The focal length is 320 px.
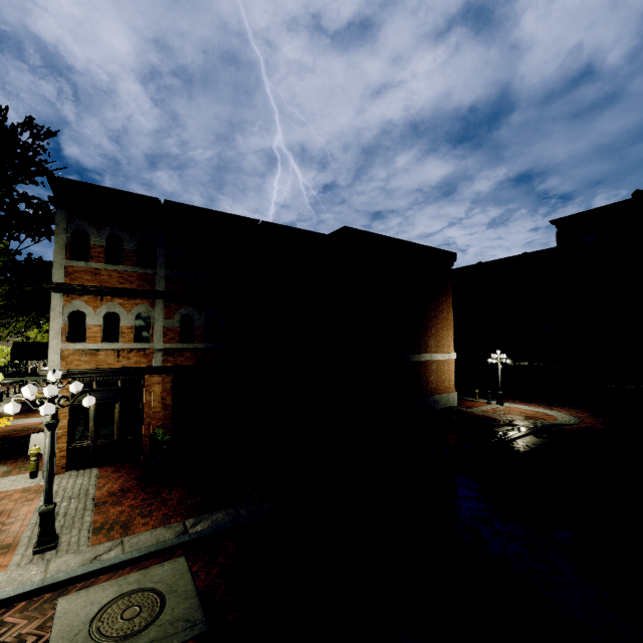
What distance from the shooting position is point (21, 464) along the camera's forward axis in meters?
11.4

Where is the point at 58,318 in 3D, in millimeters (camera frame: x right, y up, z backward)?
(-8587, 82, -10508)

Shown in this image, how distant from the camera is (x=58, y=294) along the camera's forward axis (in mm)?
10539

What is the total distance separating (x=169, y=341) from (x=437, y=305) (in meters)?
16.3

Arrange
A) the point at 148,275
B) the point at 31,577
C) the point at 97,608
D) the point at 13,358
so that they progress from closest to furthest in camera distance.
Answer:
the point at 97,608, the point at 31,577, the point at 148,275, the point at 13,358

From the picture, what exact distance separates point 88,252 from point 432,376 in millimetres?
18924

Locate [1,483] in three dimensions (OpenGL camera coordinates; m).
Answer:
(-9.74, -4.94, -9.78)

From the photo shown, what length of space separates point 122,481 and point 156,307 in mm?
5868

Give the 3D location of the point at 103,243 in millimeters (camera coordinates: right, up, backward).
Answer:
(-7717, 2762, -11406)

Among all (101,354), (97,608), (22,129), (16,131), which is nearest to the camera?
(97,608)

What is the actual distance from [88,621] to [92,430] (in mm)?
7352

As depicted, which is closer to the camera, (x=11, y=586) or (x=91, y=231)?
(x=11, y=586)

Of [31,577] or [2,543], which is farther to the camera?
[2,543]

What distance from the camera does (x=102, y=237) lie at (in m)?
11.4

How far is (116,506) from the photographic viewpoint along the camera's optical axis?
27.8ft

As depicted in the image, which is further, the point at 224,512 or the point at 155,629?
the point at 224,512

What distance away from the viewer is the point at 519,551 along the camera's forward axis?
270 inches

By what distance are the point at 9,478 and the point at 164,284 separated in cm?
773

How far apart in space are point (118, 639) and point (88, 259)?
1079cm

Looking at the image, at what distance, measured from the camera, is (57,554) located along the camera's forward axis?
21.5 feet

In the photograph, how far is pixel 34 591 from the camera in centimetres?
562

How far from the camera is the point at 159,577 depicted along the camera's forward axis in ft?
19.9

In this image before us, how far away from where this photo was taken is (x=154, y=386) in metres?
11.9
